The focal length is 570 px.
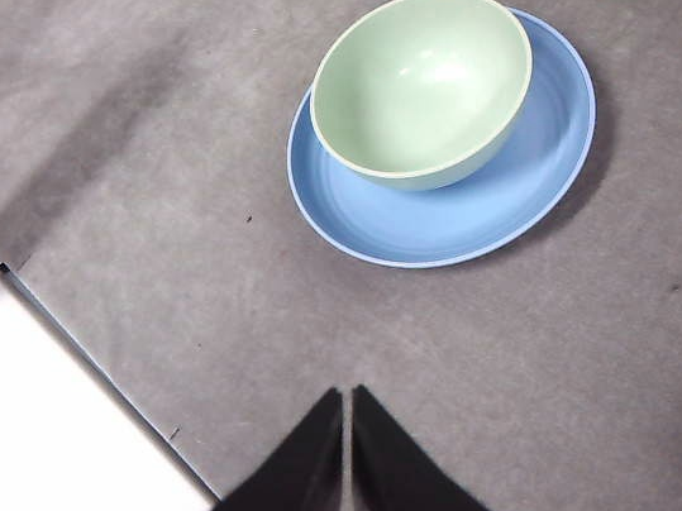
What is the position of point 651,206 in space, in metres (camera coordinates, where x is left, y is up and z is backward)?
(-0.179, 0.028, -0.331)

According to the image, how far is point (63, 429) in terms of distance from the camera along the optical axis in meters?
0.408

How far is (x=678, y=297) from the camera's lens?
307mm

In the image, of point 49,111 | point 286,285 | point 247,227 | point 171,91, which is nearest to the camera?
point 286,285

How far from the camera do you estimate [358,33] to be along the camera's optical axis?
1.272 ft

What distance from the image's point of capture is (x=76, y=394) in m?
0.417

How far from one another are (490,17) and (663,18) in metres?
0.123

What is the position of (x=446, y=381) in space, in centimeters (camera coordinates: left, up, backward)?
(-6.1, -7.4, -33.2)

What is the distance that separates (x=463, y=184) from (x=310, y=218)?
0.340ft

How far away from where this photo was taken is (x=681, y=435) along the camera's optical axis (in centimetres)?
28.2

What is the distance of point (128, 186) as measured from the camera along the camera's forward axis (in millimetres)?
482

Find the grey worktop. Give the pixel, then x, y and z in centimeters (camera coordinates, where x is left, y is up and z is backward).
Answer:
(158, 219), at (14.5, 2.9, -45.7)

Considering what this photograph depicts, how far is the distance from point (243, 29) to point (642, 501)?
1.507 ft

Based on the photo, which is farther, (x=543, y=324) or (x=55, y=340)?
(x=55, y=340)

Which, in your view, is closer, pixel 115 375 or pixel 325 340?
pixel 325 340

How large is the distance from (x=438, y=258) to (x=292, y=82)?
0.211 metres

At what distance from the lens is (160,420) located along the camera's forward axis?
1.265 ft

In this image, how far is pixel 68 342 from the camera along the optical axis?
1.452ft
